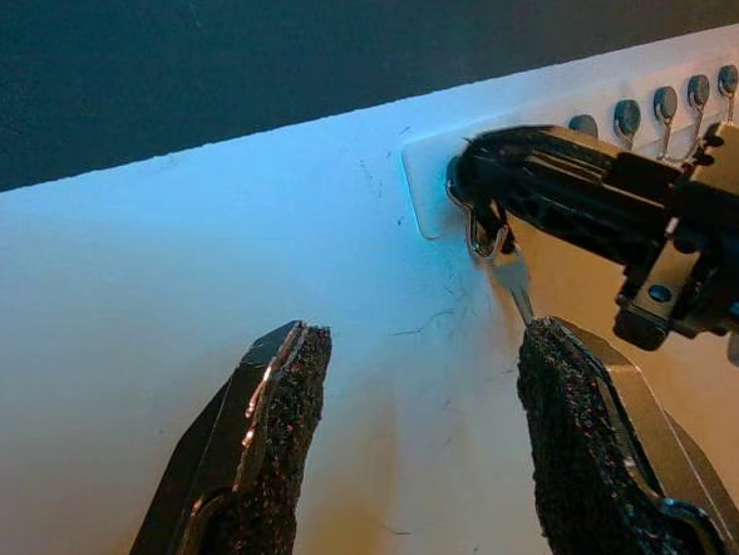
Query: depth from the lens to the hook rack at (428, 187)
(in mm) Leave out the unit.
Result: 194
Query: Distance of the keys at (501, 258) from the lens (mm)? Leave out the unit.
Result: 210
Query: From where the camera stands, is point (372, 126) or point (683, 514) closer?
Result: point (683, 514)
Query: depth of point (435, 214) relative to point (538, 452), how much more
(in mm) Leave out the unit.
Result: 103
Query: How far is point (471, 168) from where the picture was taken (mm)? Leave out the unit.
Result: 181
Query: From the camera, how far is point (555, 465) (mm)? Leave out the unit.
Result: 84
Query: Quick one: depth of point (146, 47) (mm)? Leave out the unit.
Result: 149
